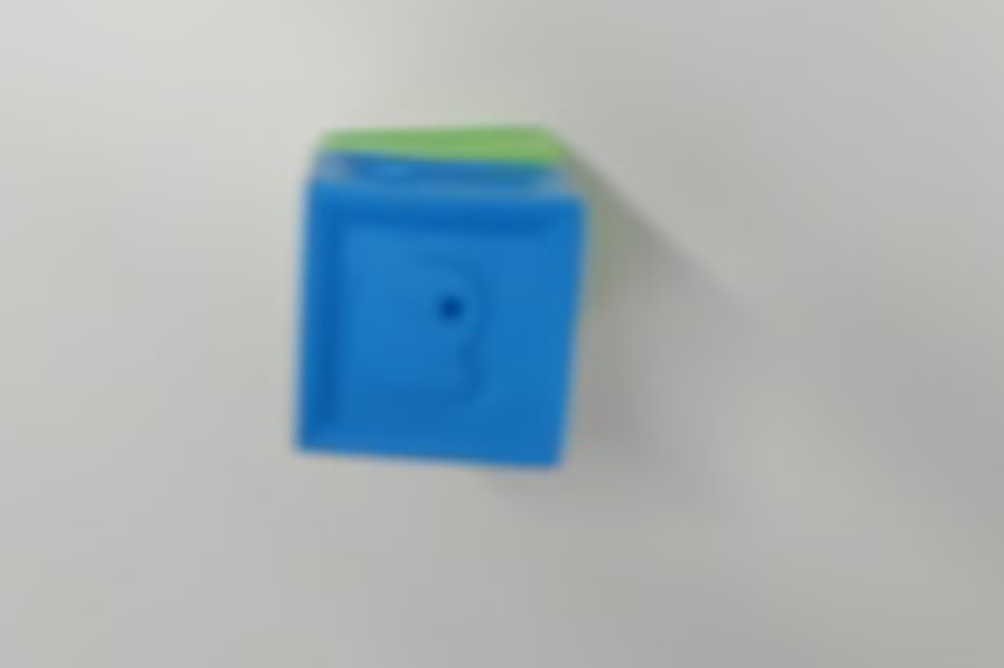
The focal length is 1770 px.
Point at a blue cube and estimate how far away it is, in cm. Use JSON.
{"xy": [442, 236], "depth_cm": 33.4}
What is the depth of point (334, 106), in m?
0.431
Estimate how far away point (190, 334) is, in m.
0.446
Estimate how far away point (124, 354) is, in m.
0.448
